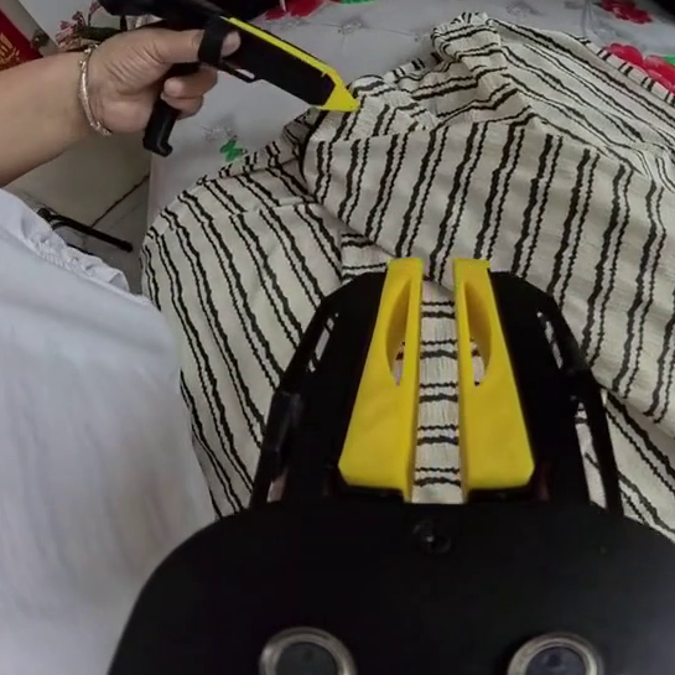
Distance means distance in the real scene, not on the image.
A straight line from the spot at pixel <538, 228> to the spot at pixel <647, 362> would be 144 millimeters long.
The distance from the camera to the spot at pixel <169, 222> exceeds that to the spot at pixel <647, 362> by 225 millimeters.
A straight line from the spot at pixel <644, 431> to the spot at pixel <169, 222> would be 553 millimeters long.
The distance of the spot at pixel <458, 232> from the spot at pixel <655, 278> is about 176 millimeters.
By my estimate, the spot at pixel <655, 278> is 197 millimeters from the camera.
